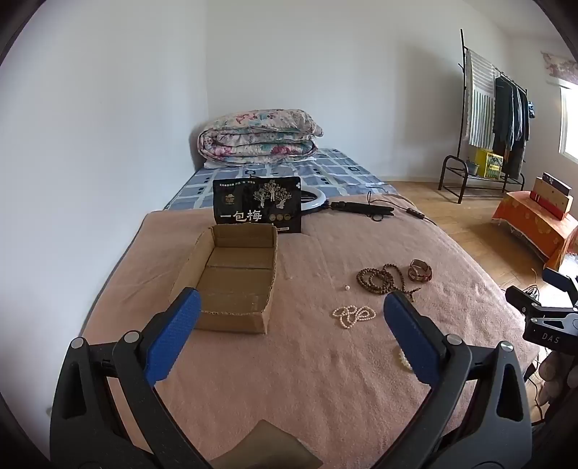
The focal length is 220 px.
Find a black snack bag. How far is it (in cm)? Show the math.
Position in the image: (253, 199)
Edge pixels: (213, 204), (300, 204)
Size in pixels = 300 - 213 = 87 px
Actual size: about 23.5 cm
Depth = focal length * actual size / size in pixels = 220 * 23.5 / 87 = 59.4 cm
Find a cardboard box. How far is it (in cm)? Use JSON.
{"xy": [229, 266], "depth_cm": 48.1}
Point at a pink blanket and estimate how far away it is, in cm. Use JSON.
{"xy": [334, 386], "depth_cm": 25.3}
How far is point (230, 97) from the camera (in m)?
1.482
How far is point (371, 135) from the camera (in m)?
1.766
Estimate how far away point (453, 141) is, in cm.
181.5
